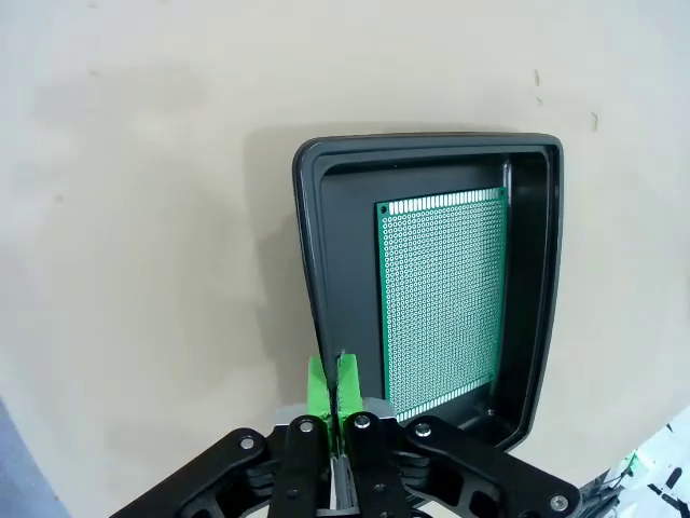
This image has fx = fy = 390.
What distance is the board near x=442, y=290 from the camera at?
~7.0 inches
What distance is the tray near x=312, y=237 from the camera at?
~4.8 inches
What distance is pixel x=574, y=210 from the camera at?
~8.5 inches
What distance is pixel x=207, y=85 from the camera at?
~5.5 inches
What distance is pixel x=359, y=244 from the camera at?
~6.2 inches
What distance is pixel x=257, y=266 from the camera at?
~6.7 inches
